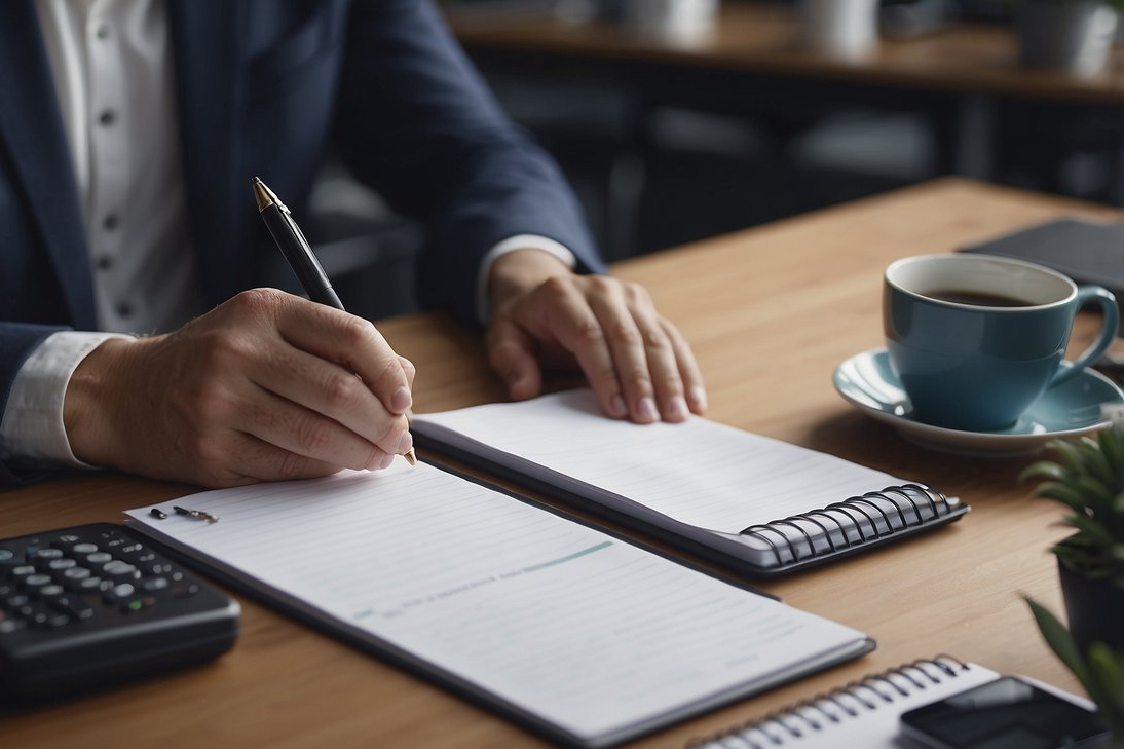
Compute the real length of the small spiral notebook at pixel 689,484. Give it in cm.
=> Roughly 21 cm
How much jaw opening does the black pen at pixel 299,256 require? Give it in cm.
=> Roughly 1 cm
